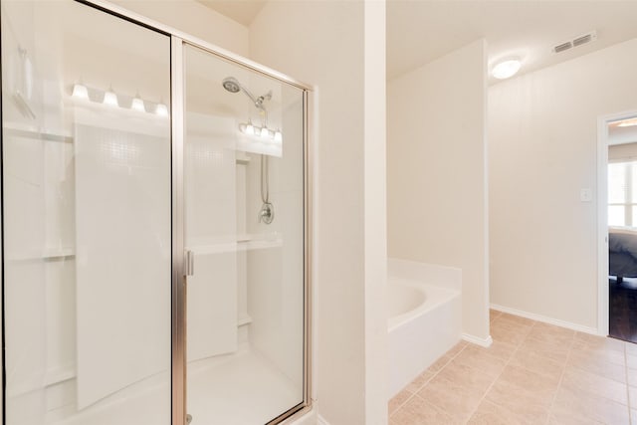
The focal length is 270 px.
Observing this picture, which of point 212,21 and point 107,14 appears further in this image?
point 212,21

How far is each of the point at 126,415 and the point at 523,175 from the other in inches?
140

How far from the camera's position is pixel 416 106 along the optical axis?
101 inches

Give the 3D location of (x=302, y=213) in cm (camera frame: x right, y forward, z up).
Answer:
(-9, 146, -1)

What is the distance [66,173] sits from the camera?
4.21 ft

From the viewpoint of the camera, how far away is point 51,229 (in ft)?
4.12

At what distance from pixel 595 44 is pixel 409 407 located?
311 centimetres

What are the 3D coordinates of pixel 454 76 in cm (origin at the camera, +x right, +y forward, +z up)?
(116, 228, 117)

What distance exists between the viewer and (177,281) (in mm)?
1118

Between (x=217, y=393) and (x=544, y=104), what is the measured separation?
11.7ft

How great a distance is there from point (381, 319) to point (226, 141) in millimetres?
1372

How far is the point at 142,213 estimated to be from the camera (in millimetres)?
1389

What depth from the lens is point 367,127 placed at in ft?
3.81

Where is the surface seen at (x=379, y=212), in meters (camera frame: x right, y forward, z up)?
(0.28, 1.22, 0.00)

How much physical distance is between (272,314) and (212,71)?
144cm

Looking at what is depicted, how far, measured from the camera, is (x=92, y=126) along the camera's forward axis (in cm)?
134

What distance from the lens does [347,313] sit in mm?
1248

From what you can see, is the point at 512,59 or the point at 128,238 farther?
the point at 512,59

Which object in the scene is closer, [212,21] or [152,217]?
[152,217]

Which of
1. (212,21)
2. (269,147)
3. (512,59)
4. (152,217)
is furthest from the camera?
(512,59)

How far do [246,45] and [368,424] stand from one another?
261cm

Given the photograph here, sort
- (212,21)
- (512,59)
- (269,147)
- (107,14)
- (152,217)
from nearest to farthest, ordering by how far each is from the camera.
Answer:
(107,14)
(152,217)
(269,147)
(212,21)
(512,59)

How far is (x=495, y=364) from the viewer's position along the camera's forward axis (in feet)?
6.14
